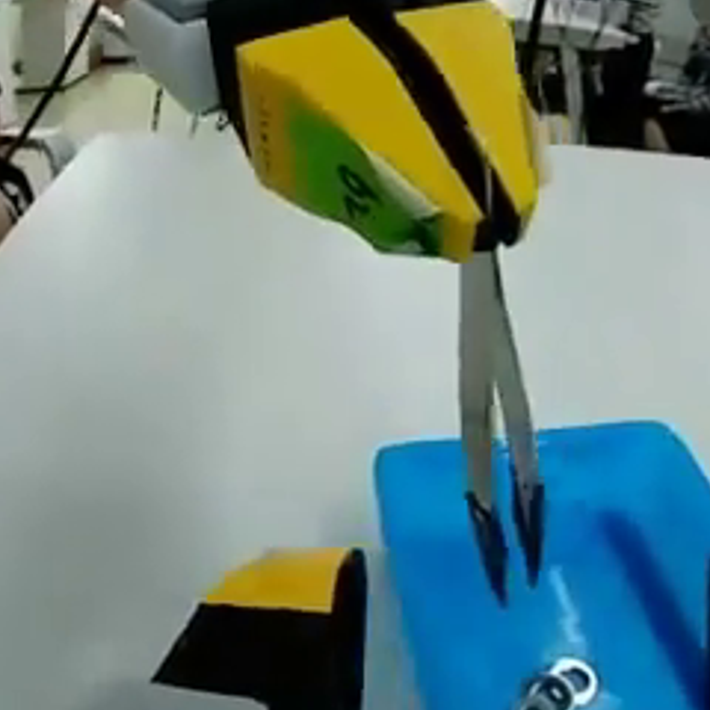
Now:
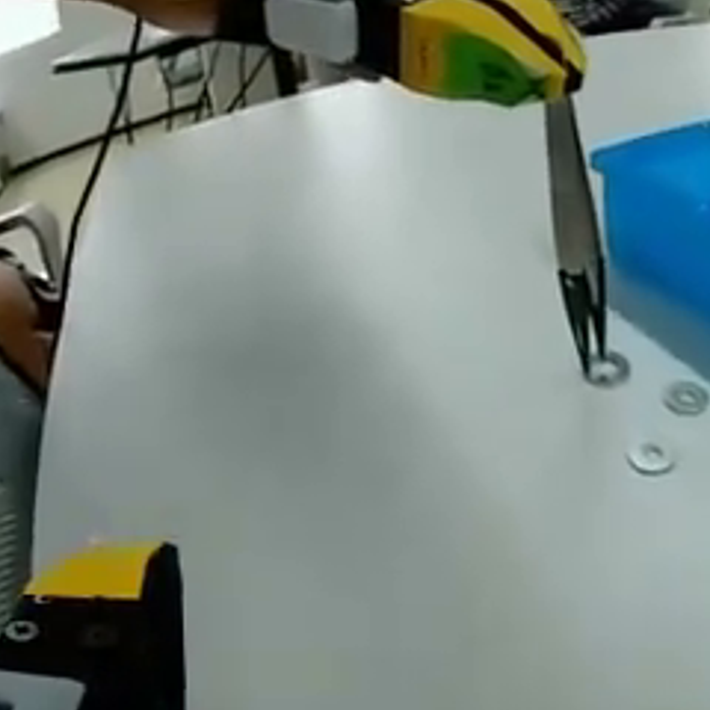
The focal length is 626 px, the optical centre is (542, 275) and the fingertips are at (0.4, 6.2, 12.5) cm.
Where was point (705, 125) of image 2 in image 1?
[608, 424]
